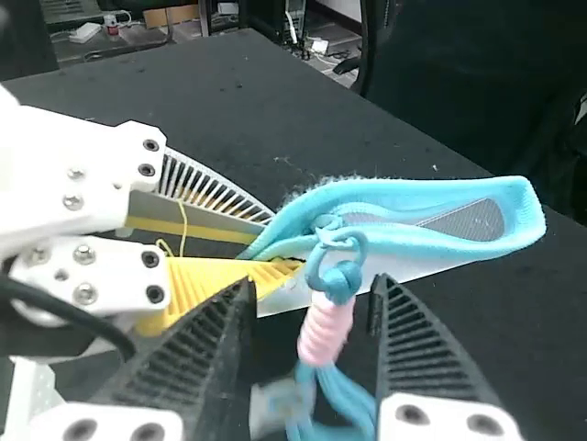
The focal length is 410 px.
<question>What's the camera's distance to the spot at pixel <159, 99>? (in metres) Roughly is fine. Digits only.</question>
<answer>0.50</answer>
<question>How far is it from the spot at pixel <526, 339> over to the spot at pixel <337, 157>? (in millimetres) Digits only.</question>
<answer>249</answer>
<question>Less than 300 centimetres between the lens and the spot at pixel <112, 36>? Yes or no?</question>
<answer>yes</answer>
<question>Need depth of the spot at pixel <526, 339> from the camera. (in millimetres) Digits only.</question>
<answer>332</answer>
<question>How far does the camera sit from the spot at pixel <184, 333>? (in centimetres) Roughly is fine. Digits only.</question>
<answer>11</answer>
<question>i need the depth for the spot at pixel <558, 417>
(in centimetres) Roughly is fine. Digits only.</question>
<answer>29</answer>
